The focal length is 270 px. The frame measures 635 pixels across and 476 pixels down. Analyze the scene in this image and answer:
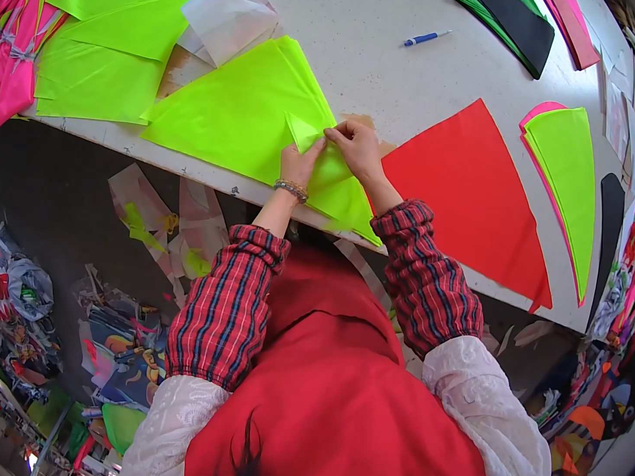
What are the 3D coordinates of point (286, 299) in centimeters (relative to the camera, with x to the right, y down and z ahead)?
(-5.6, 11.3, 48.3)

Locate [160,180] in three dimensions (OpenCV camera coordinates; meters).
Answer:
(-0.784, -0.284, 1.164)

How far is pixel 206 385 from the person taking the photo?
211 mm

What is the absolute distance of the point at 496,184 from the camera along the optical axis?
1.708 ft

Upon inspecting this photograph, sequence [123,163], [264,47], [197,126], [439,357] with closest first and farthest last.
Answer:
[439,357], [264,47], [197,126], [123,163]

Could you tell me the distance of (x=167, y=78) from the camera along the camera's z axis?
1.282ft

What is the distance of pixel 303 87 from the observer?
1.393ft

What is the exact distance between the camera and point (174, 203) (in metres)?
1.201

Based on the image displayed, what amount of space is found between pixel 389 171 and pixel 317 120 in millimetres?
172

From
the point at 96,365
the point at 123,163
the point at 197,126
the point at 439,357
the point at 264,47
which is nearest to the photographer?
the point at 439,357

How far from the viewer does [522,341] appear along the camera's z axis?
6.461ft

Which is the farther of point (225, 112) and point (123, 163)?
point (123, 163)

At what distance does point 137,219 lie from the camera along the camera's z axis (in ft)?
3.954

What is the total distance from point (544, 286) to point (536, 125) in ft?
1.822

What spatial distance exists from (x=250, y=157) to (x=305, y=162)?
0.114m

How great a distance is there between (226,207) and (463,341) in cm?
117.4

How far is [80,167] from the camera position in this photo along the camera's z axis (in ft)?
3.510

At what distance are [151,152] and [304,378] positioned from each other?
480 millimetres

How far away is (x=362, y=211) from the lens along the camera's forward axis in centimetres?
51.0

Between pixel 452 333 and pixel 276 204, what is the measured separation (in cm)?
30.3

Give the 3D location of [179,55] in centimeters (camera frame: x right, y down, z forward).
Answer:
(-25.8, -34.6, 37.3)

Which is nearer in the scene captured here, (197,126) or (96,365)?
(197,126)

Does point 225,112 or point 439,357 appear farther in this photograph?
point 225,112
